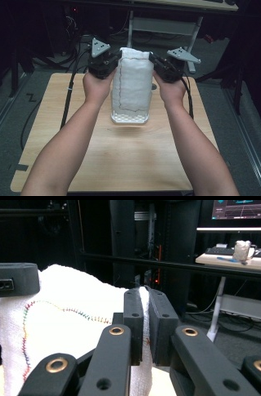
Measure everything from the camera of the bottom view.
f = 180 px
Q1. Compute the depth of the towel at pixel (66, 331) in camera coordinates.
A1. about 14 cm

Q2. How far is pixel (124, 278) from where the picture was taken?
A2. about 153 cm

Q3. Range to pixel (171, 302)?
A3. about 187 cm

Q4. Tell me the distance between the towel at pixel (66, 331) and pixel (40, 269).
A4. about 128 cm

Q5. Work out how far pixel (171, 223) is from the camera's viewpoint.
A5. about 169 cm

